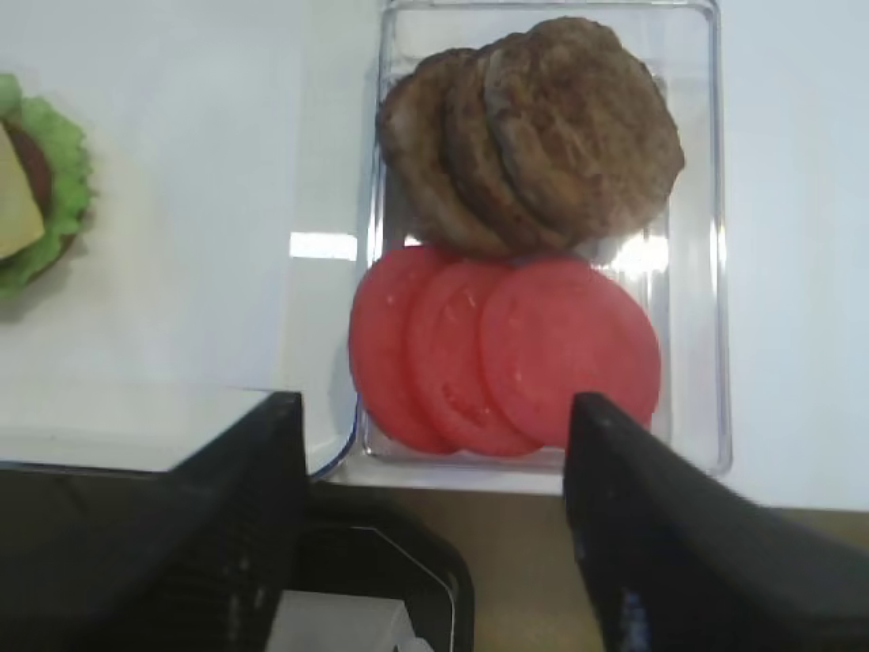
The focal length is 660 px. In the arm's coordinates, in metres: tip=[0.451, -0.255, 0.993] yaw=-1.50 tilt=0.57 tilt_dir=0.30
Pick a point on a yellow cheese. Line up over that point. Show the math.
Yellow cheese: at (22, 227)
Spot straight below the gripper: (483, 431)
Gap right in the picture ≈ -0.180 m
Gap up in the picture ≈ 0.079 m
Picture right, in the arm's axes = (cos(yaw), sin(yaw)) = (cos(-1.50), sin(-1.50)) = (0.071, -0.997)
Picture up, in the arm's axes = (-sin(yaw), cos(yaw)) = (0.997, 0.071)
Move = gap right × picture right + gap up × picture up = -0.180 × (0.071, -0.997) + 0.079 × (0.997, 0.071) = (0.066, 0.185) m
Target = tip + move = (0.451, -0.255) + (0.066, 0.185) = (0.517, -0.070) m
Length of the move = √(0.066² + 0.185²) = 0.196 m
Lined up before the move (within 0.02 m)? 0.196 ≥ 0.02, so no
